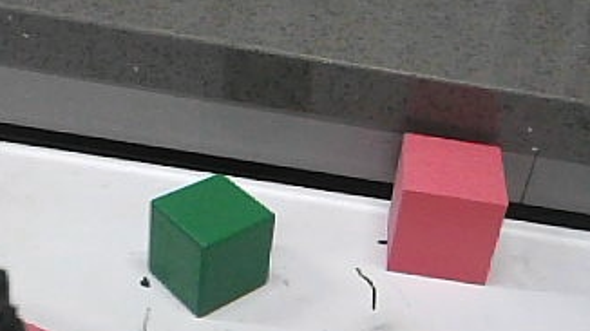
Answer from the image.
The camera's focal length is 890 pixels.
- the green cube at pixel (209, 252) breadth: 3 inches
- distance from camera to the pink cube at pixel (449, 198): 19 inches
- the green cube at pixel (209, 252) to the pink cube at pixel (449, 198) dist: 5 inches
